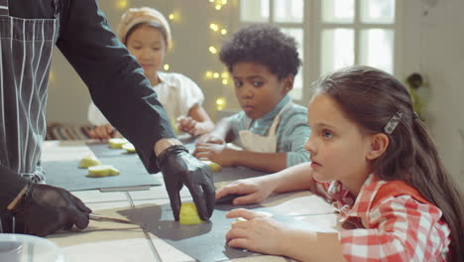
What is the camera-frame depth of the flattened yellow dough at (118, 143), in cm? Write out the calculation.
Edge pixels: (108, 142), (128, 142)
True size across the line of sight ≈ 7.0 cm
Apparent size = 128 - 108 = 20 px
Focal length ≈ 590 px
Depth = focal length * true size / apparent size = 590 * 7.0 / 20 = 206.5 cm
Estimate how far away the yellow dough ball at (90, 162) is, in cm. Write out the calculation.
Edge pixels: (78, 167), (99, 161)
True size across the line of sight ≈ 6.0 cm
Apparent size = sqrt((99 - 78)^2 + (167 - 161)^2) = 22 px
Depth = focal length * true size / apparent size = 590 * 6.0 / 22 = 160.9 cm
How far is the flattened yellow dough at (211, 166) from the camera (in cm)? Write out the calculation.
Edge pixels: (202, 161), (221, 168)
True size across the line of sight ≈ 5.7 cm
Apparent size = sqrt((221 - 202)^2 + (168 - 161)^2) = 20 px
Depth = focal length * true size / apparent size = 590 * 5.7 / 20 = 168.2 cm
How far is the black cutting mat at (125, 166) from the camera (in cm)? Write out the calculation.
Edge pixels: (46, 182), (155, 175)
True size across the line of sight ≈ 27.9 cm
Apparent size = sqrt((155 - 46)^2 + (182 - 175)^2) = 109 px
Depth = focal length * true size / apparent size = 590 * 27.9 / 109 = 151.0 cm
